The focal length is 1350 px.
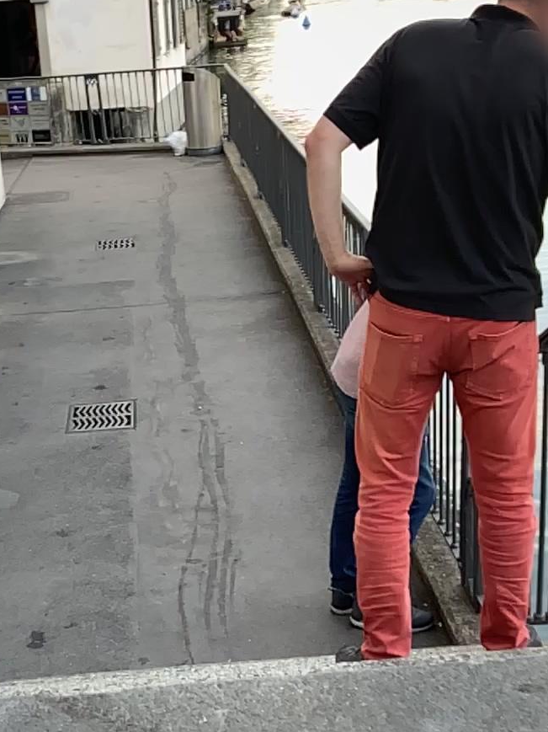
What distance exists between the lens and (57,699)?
251 centimetres

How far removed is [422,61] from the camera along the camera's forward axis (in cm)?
309

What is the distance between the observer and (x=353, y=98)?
10.3 ft

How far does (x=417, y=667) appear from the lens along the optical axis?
8.03ft

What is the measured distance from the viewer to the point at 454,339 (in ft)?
10.3

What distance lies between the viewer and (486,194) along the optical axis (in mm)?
3059

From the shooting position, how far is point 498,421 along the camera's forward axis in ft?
10.5

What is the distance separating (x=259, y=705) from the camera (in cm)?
237
